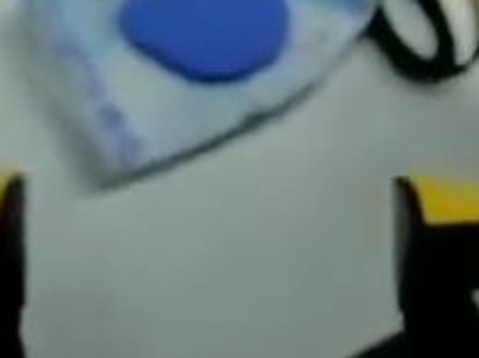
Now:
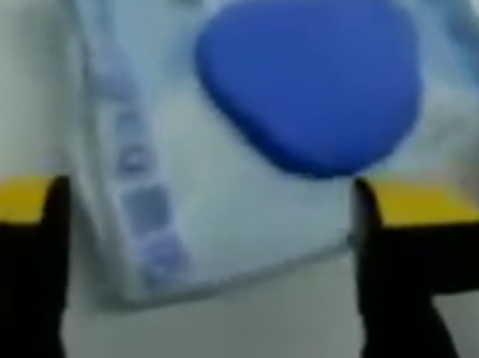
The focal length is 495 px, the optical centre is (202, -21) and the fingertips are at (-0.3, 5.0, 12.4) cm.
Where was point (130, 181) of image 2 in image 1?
[96, 101]
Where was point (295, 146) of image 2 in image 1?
[201, 66]
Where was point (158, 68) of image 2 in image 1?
[97, 35]
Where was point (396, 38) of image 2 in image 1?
out of view
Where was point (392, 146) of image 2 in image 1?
[275, 54]
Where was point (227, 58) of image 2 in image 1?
[141, 21]
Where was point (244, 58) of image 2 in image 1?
[153, 19]
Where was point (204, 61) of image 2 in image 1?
[126, 25]
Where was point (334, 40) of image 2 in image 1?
out of view
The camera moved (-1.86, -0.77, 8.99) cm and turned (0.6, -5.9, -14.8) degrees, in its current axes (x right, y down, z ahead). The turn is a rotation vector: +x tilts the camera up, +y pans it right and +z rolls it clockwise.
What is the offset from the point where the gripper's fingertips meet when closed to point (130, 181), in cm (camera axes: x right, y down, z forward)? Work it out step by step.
Match in image 1: (96, 101)
Lens distortion: too large to triangulate
Depth: about 11.8 cm
Right of the camera: about -1.8 cm
Down from the camera: about 5.2 cm
Offset = (right, down, depth) - fingertips = (-1.8, 5.2, 11.8) - (-0.3, 5.0, 12.4) = (-1.5, 0.2, -0.6) cm
Would closing now pinch that exact spot? yes
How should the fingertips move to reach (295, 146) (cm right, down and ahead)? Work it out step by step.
Match in image 1: (201, 66)
Lens distortion: too large to triangulate
Depth: about 15.0 cm
Right of the camera: about 3.0 cm
Down from the camera: about 5.4 cm
Offset = (right, down, depth) - fingertips = (3.0, 5.4, 15.0) - (-0.3, 5.0, 12.4) = (3.3, 0.4, 2.6) cm
Would closing now pinch that exact spot? no
